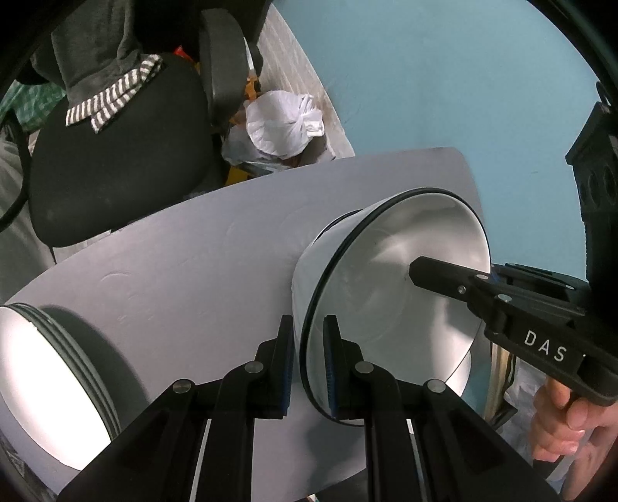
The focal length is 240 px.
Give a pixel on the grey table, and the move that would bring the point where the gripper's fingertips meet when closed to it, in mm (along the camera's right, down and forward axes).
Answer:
[192, 263], offset (-85, -32, 31)

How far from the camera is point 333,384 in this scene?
0.227 feet

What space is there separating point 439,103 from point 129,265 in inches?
17.23

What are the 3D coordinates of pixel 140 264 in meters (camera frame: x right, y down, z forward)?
(-0.126, 0.004, 0.147)

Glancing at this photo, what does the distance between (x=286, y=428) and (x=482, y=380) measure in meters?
0.408

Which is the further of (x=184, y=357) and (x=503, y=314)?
(x=184, y=357)

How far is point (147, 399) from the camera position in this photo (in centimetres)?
14.3

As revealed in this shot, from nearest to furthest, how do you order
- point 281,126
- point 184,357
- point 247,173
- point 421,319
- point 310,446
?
point 421,319 → point 184,357 → point 310,446 → point 281,126 → point 247,173

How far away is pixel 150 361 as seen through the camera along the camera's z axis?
14.7 centimetres

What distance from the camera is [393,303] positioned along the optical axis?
0.136m

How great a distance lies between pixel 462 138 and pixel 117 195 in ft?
1.868

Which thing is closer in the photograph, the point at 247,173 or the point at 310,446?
the point at 310,446

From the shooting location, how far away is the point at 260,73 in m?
0.721

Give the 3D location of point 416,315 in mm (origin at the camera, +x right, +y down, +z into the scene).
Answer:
(69, 36, 136)

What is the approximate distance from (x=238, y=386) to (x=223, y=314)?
114 millimetres

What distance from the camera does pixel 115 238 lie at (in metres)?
0.138

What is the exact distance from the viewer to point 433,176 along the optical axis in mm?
246

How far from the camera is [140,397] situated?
140mm
